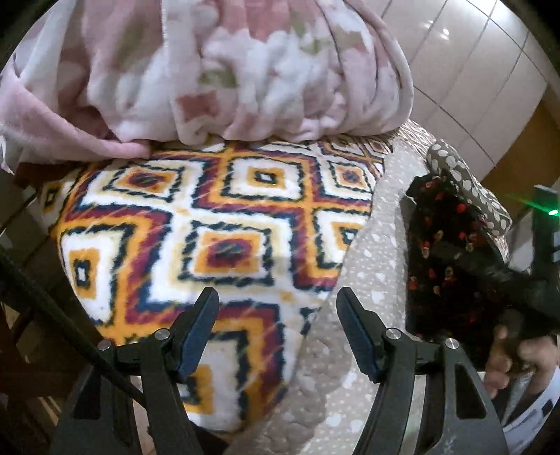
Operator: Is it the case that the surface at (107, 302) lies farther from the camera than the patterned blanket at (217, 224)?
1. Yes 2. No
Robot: 2. No
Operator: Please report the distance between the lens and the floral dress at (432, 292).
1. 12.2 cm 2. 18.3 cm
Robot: 2. 18.3 cm
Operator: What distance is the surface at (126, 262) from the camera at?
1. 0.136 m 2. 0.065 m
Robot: 1. 0.136 m
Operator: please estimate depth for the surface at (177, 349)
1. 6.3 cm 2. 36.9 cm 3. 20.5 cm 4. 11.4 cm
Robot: 1. 6.3 cm
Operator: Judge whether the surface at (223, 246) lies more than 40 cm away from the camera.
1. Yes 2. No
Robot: 2. No
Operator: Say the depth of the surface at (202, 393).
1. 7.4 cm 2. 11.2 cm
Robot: 2. 11.2 cm
